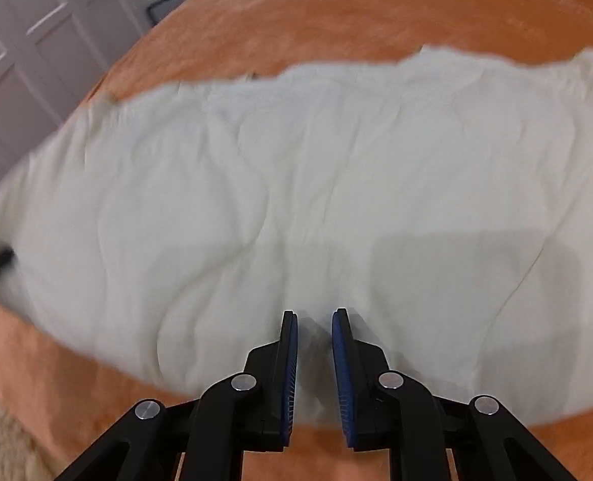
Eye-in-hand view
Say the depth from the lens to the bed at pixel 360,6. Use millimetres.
Approx. 412 millimetres
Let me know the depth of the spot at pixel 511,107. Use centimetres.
Approx. 17.9 centimetres
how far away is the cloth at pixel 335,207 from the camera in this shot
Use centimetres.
Approx. 17.5 centimetres
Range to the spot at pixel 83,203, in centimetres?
Approx. 23.7 centimetres
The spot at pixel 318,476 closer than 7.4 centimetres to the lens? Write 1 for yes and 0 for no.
0
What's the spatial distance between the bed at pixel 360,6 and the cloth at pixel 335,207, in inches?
Approx. 17.8 inches
